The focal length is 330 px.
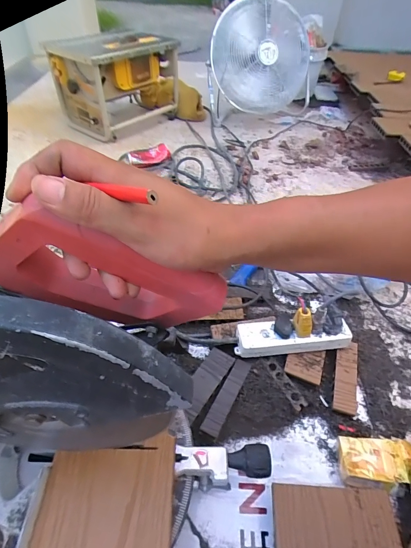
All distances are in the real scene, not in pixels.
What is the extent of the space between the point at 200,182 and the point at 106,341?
0.865 meters

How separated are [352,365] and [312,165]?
76.5 centimetres

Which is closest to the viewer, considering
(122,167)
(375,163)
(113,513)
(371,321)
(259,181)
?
(122,167)

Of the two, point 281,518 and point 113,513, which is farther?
point 281,518

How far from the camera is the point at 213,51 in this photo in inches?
44.84

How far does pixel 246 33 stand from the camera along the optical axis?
111.4 cm

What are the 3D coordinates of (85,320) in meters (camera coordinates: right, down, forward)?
(-0.078, 0.030, 0.211)

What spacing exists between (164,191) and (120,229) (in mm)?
37

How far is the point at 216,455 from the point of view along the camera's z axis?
408mm

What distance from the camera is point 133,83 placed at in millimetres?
1134

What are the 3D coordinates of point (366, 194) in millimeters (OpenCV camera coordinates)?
(131, -65, 265)

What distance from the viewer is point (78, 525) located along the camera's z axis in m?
0.335

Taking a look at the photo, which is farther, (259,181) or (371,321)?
(259,181)

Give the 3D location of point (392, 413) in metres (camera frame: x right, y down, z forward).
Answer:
(0.306, 0.230, 0.535)

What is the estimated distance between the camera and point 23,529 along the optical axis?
32.8cm

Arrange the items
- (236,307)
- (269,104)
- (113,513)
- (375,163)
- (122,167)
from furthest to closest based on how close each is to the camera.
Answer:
(269,104), (375,163), (236,307), (113,513), (122,167)

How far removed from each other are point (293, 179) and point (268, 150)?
8.13 inches

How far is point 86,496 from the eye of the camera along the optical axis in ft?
1.154

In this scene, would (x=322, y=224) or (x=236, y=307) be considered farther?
(x=236, y=307)

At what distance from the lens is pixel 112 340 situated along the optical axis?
21.5 cm

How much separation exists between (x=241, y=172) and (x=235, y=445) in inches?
31.70

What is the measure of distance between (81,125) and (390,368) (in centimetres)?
121.3

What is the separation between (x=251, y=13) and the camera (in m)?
1.097
